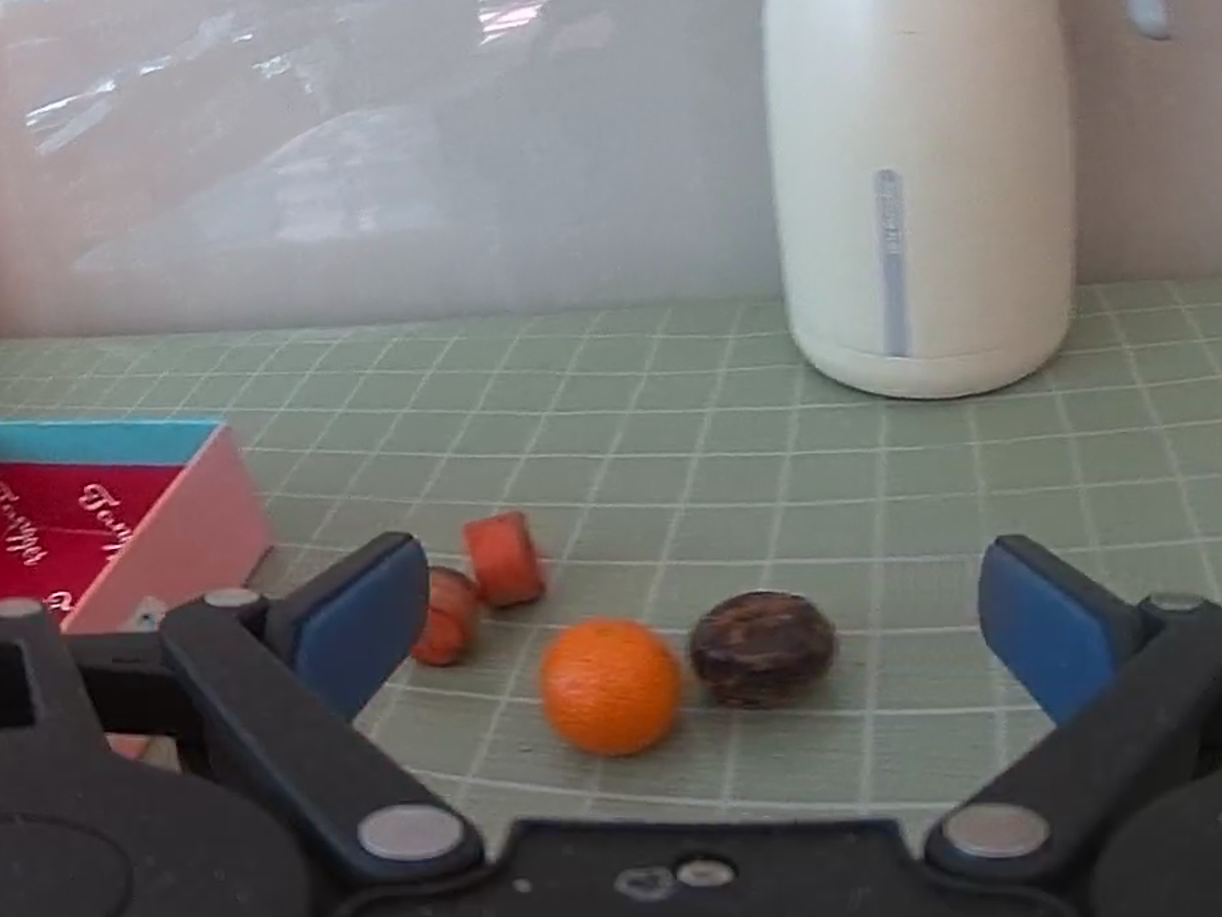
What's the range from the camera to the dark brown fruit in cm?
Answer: 25.8 cm.
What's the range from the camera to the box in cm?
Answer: 31.1 cm.
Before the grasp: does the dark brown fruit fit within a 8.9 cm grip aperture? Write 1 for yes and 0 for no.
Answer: 1
